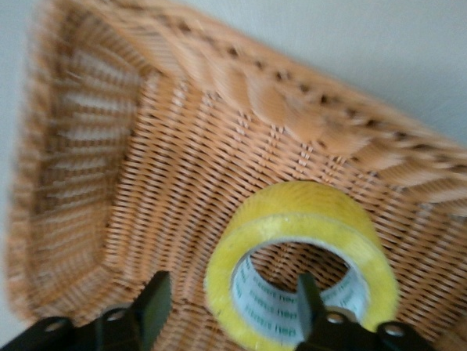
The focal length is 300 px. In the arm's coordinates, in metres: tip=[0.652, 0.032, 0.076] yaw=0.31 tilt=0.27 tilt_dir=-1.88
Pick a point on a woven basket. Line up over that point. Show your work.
Woven basket: pixel (162, 116)
Going straight down, the gripper lands at: (242, 271)
Error right in the image ~ -0.062 m
Error up in the image ~ 0.090 m
Image right, in the arm's axes = (cos(yaw), sin(yaw)) = (cos(0.31), sin(0.31)) = (0.952, 0.305)
Image up, in the arm's axes = (-sin(yaw), cos(yaw)) = (-0.305, 0.952)
Move = error right * image right + error up * image up = -0.062 * (0.952, 0.305) + 0.090 * (-0.305, 0.952) = (-0.086, 0.067) m
Goal = tip + move = (0.652, 0.032) + (-0.086, 0.067) = (0.566, 0.099) m
Length of the move = sqrt((-0.086)**2 + 0.067**2) = 0.109 m
Lined up to begin with (within 0.02 m)? 0.109 >= 0.02, so no
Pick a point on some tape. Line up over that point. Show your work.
Tape: pixel (301, 211)
Going straight down, the gripper lands at: (242, 271)
Error right in the image ~ 0.035 m
Error up in the image ~ 0.041 m
Image right, in the arm's axes = (cos(yaw), sin(yaw)) = (cos(0.31), sin(0.31)) = (0.952, 0.305)
Image up, in the arm's axes = (-sin(yaw), cos(yaw)) = (-0.305, 0.952)
Move = error right * image right + error up * image up = 0.035 * (0.952, 0.305) + 0.041 * (-0.305, 0.952) = (0.021, 0.050) m
Goal = tip + move = (0.652, 0.032) + (0.021, 0.050) = (0.673, 0.082) m
Length of the move = sqrt(0.021**2 + 0.050**2) = 0.054 m
Lined up to begin with (within 0.02 m)? 0.054 >= 0.02, so no
